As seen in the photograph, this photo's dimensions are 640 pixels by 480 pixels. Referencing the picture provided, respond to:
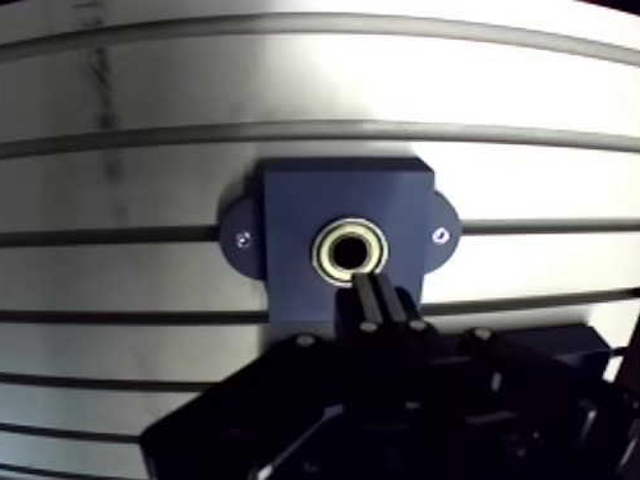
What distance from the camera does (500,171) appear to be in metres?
0.239

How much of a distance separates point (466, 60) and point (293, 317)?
0.148 metres

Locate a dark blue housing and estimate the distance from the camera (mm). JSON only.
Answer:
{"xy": [294, 204], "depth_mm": 210}

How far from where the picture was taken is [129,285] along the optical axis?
246mm

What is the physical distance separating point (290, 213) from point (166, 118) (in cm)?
7.2

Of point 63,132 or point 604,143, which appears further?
point 604,143

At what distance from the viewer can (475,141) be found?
23.5 cm

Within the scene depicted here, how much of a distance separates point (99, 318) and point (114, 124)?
11.5 cm

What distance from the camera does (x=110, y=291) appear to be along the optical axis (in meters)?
0.246

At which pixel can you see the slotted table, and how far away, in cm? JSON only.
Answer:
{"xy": [64, 166], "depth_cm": 21.6}

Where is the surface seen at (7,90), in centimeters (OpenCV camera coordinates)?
(-15.1, -7.4, 19.5)

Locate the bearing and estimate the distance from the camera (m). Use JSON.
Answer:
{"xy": [348, 252], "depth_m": 0.222}

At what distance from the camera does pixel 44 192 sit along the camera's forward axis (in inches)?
8.64

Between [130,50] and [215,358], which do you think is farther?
[215,358]

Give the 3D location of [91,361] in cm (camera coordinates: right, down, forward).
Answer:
(-13.6, 7.3, 26.4)

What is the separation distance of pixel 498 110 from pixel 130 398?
0.268 meters

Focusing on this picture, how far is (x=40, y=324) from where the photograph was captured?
25.2 cm

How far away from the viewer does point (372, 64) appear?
0.694 ft

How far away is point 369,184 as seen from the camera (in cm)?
21.1

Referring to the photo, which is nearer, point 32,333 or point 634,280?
point 32,333
